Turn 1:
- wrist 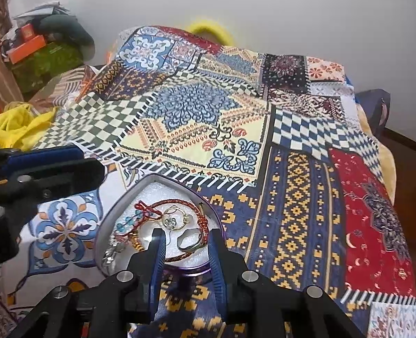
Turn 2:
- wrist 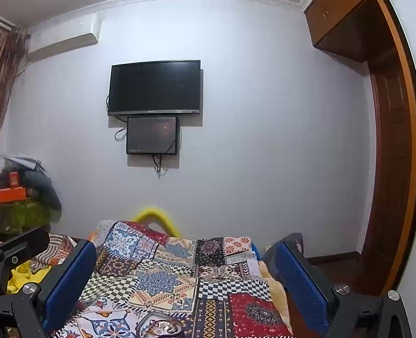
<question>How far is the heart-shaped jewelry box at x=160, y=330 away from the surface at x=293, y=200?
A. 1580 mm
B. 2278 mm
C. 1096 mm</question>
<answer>A</answer>
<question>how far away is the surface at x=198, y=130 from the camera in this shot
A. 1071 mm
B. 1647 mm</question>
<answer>B</answer>
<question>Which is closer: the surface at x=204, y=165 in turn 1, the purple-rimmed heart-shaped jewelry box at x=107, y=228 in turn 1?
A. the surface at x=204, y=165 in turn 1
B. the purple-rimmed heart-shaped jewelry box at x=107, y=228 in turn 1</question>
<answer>B</answer>
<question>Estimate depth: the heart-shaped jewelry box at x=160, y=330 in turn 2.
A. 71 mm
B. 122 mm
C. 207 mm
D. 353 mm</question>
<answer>D</answer>
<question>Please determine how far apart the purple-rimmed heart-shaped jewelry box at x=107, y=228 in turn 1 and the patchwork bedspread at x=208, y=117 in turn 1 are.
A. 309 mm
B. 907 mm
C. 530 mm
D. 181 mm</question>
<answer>D</answer>
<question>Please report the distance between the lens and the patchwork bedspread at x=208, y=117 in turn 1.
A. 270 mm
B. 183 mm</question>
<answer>A</answer>
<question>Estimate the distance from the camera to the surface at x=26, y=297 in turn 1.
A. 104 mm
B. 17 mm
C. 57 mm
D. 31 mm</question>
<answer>A</answer>
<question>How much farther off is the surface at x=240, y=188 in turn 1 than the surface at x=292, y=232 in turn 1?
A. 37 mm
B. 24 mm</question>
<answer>A</answer>
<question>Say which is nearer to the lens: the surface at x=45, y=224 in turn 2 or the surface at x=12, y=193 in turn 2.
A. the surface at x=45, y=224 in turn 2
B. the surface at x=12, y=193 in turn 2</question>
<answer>B</answer>
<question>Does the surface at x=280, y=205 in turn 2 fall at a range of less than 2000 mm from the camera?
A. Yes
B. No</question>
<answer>A</answer>
